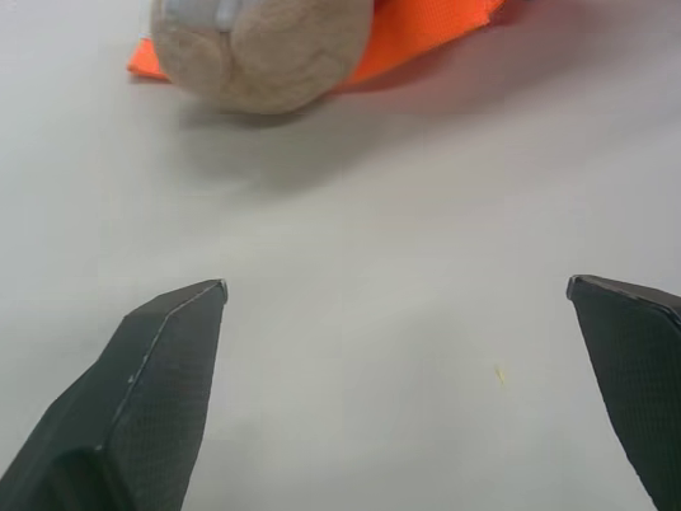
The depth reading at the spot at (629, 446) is eighty-one millimetres.
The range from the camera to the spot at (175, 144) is one hundred eighty-nine millimetres.
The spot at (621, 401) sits eighty-three millimetres from the camera.
